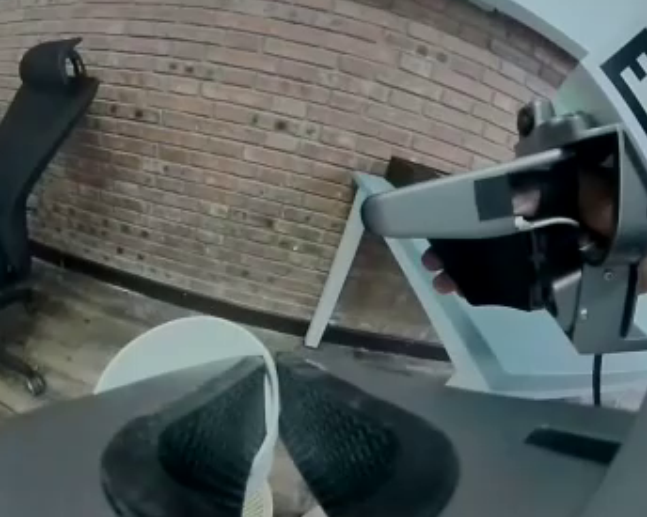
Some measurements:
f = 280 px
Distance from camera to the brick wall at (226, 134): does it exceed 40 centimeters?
yes
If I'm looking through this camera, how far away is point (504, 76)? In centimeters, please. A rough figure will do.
82 centimeters
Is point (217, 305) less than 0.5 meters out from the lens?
no
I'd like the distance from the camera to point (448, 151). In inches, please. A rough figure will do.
37 inches
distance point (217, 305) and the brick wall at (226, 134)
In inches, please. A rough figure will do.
28 inches
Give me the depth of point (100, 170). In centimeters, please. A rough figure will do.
85 centimeters
